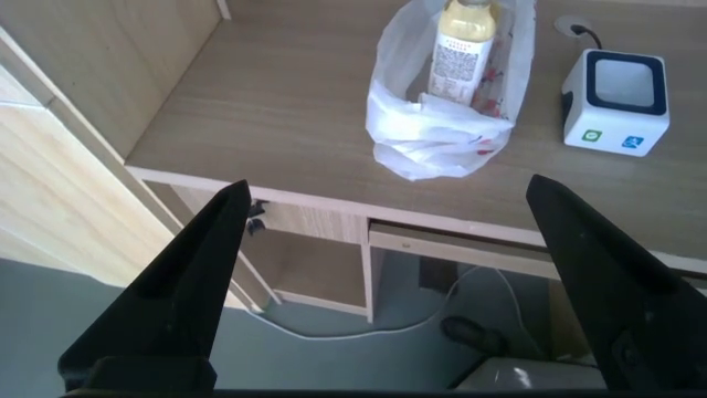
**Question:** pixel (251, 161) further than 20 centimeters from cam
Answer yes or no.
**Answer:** yes

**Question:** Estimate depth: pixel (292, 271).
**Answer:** Maybe 94.0 centimeters.

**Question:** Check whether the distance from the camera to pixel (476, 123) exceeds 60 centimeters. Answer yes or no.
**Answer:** no

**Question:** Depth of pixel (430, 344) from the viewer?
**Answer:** About 93.3 centimeters from the camera.

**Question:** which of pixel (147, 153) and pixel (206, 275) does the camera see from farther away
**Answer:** It would be pixel (147, 153).

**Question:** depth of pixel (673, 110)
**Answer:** It's 46.2 centimeters away.

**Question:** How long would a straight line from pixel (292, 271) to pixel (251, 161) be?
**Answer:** approx 56.2 centimeters

